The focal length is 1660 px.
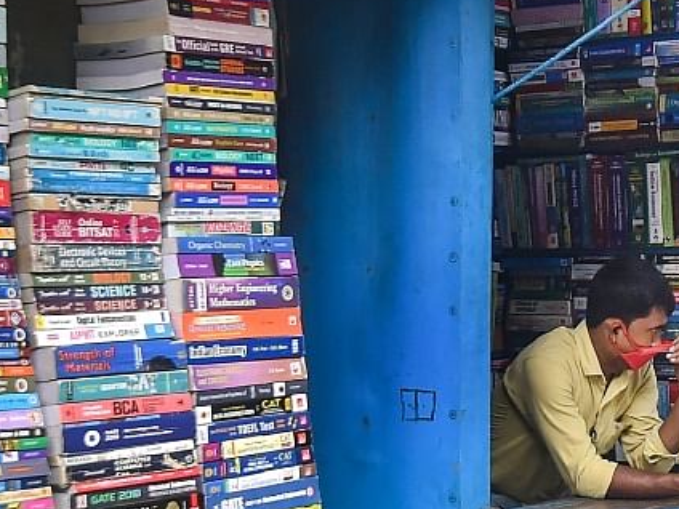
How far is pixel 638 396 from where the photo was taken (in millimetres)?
5258

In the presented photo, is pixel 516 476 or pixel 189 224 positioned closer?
pixel 189 224

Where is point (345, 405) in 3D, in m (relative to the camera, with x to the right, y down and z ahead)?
(0.02, 0.39, 4.30)

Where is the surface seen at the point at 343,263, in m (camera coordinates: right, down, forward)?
(0.01, 0.02, 4.32)

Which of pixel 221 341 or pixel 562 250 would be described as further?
pixel 562 250

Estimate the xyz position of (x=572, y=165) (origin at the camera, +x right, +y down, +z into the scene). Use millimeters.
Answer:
(865, -331, 6138)

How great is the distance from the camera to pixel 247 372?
388 cm

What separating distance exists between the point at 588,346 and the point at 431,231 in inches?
44.6

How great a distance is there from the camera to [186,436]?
144 inches

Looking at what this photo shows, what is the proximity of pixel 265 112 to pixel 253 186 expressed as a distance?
181mm

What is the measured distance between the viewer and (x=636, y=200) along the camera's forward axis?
5.98 meters

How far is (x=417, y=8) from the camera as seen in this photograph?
417 cm

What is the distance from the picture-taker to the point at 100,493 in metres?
3.48

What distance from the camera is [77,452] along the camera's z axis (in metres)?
3.47

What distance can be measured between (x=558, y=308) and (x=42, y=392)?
3122 mm

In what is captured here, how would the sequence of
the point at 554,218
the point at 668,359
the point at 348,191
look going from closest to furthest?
the point at 348,191, the point at 668,359, the point at 554,218

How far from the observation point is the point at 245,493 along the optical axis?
379 cm

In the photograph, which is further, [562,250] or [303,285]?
[562,250]

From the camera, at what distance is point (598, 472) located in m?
4.75

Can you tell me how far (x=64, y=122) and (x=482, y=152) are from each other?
109 cm

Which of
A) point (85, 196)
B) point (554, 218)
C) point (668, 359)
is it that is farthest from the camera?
point (554, 218)

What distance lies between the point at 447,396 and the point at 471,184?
526mm

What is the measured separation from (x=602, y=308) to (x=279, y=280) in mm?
1432
